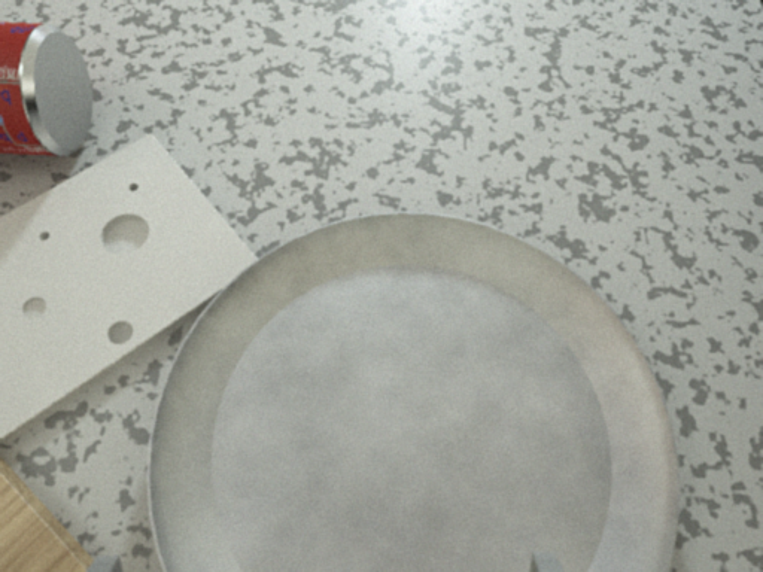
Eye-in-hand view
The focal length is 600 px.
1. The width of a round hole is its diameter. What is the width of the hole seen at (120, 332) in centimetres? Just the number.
1.4
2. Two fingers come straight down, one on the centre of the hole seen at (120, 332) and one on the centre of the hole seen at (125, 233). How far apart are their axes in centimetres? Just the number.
6.2
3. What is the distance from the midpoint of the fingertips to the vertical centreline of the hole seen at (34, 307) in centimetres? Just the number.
21.7
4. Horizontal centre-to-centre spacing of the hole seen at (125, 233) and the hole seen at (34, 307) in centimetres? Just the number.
6.2
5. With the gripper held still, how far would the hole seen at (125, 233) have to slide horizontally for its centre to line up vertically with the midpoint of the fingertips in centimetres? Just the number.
22.2
